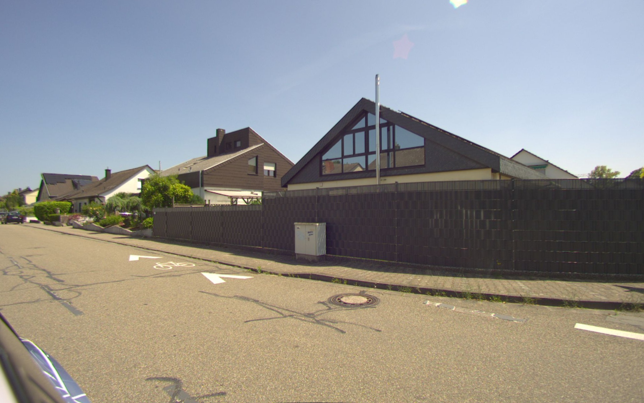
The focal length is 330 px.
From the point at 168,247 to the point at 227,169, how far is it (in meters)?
12.9

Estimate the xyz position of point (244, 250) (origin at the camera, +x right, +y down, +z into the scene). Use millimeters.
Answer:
(-2338, 1570, 10740)

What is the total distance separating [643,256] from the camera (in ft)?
20.5

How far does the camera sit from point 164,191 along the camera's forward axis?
1799 centimetres

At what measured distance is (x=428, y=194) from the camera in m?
7.36

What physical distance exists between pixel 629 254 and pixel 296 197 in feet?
25.0

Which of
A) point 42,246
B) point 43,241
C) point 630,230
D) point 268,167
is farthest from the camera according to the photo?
point 268,167

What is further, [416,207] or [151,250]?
[151,250]

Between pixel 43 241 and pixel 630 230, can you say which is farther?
pixel 43 241

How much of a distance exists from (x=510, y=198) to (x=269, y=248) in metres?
6.97

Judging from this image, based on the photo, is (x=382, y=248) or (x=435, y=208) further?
(x=382, y=248)

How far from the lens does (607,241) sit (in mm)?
6352

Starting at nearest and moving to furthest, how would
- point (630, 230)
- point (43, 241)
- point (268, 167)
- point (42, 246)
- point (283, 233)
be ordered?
1. point (630, 230)
2. point (283, 233)
3. point (42, 246)
4. point (43, 241)
5. point (268, 167)

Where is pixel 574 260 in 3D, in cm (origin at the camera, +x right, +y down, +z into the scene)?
(506, 116, 658)

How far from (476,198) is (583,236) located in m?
2.02

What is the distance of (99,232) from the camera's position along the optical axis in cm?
2101

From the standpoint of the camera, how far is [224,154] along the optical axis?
27786 millimetres

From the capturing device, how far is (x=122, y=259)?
9289 mm

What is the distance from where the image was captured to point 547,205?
659 cm

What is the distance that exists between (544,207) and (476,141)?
691 cm

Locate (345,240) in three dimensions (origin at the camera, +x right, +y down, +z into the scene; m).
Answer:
(0.77, 1.03, 8.85)

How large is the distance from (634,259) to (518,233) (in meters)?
2.07

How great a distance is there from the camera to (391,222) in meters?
7.93
